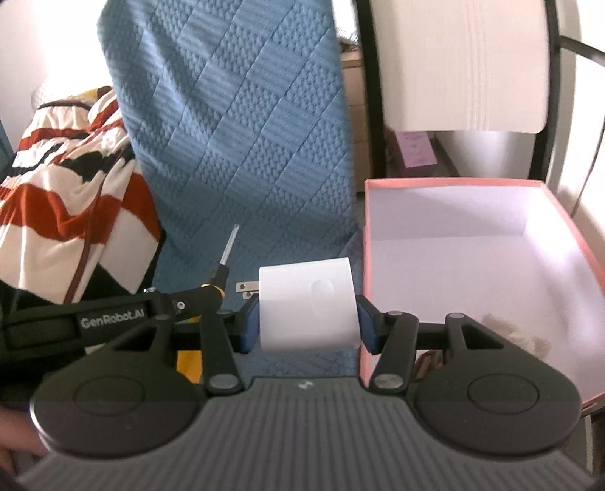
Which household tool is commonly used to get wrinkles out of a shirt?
A clothes iron
What distance is there between pixel x=193, y=340 and pixel x=90, y=82 (centimetres)?
189.5
Say how far the pink box located at x=454, y=183 is from the white charger located at x=306, y=308. Answer in centimetres.
32.7
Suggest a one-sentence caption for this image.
A black robotic gripper grasps a small white plug-in device beside an open box.
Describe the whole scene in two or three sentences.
A black gripper labelled GenRobot.AI holds a white, rounded block with metal prongs in front of a blue quilted cloth. To the right is an open white box with a pink rim, and a striped fabric lies on the left. A hand and a screwdriver-like tool with a metal shaft are also partly visible on the left.
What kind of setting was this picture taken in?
Indoors, in a cluttered room
Find the distance between pixel x=305, y=457 and the camera. Answer in centimetres.
3.7
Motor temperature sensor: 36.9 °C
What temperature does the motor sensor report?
The motor sensor reports 36.9 °C.
From this vantage point, how far off is pixel x=204, y=241 (centimetres)?
49.5
